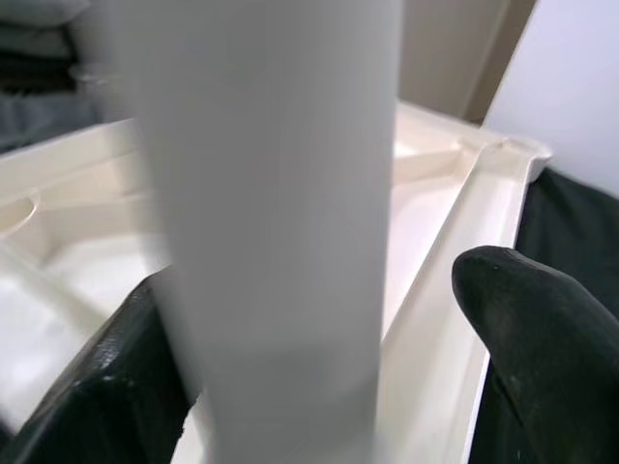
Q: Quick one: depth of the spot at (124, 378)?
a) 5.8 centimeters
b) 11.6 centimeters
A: a
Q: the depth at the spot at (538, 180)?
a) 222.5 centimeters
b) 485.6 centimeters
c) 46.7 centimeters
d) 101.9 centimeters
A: c
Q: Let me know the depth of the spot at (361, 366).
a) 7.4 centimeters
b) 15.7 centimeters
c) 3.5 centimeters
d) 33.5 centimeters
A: a
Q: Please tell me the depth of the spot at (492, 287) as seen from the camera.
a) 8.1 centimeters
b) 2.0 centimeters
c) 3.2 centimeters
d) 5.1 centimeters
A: a
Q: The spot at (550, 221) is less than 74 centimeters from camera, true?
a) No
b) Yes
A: b
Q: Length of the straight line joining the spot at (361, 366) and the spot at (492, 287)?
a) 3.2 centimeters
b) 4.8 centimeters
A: a
